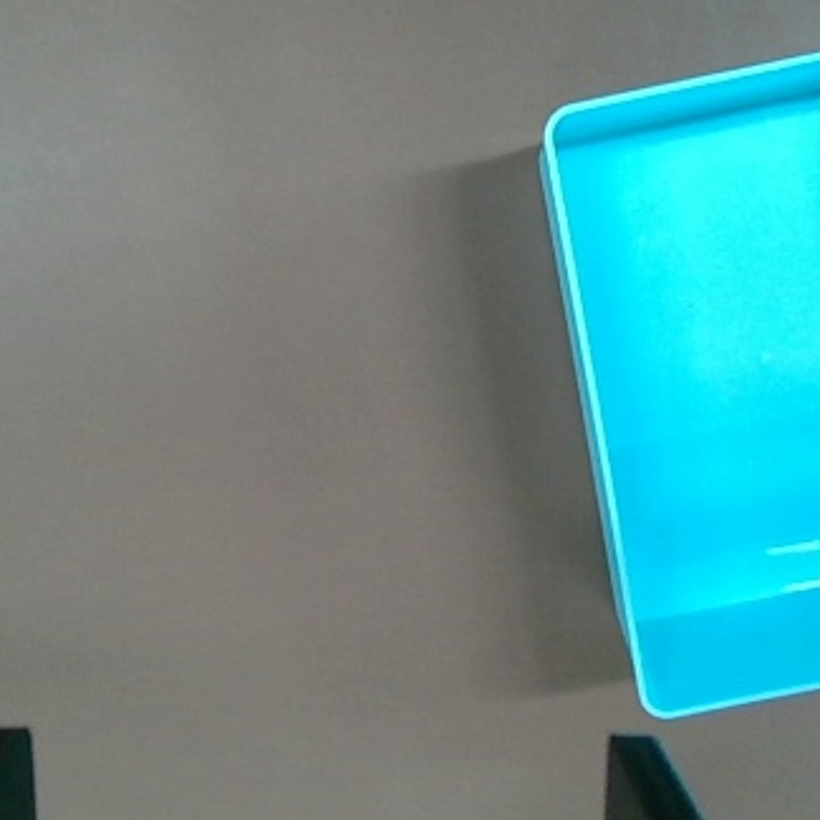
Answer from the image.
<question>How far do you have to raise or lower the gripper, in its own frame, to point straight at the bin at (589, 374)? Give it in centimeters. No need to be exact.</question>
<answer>3 centimeters up</answer>
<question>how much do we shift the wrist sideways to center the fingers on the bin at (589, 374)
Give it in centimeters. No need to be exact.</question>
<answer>11 centimeters right</answer>
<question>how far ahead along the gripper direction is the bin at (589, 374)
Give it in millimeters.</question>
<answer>~333 millimeters</answer>
